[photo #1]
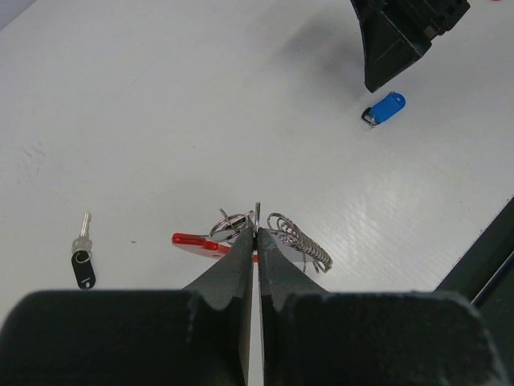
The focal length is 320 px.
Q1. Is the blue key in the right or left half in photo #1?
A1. right

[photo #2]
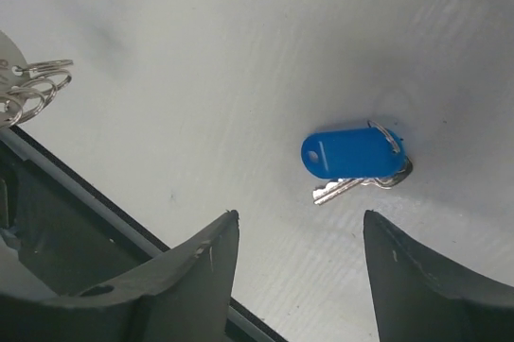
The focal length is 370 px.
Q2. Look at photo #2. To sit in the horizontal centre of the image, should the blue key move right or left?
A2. left

